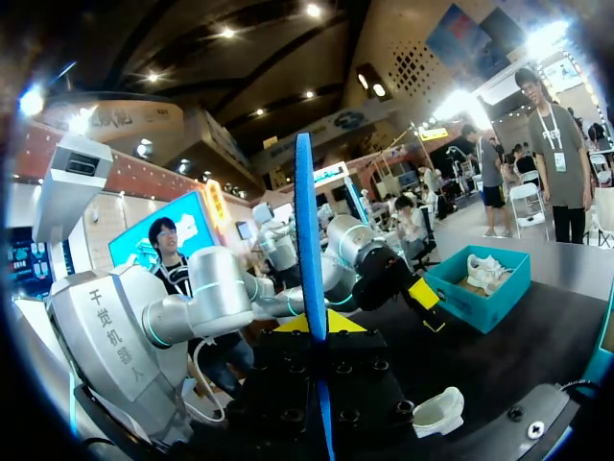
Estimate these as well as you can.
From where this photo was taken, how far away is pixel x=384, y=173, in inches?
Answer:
around 251.1 inches
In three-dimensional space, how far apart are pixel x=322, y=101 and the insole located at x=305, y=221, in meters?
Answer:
around 7.332 meters
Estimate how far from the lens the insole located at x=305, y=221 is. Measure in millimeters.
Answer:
around 82 millimeters
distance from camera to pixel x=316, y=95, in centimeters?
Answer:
around 542.4 centimeters
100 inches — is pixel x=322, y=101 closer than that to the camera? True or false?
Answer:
false
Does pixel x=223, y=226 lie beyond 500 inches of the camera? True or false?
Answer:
false
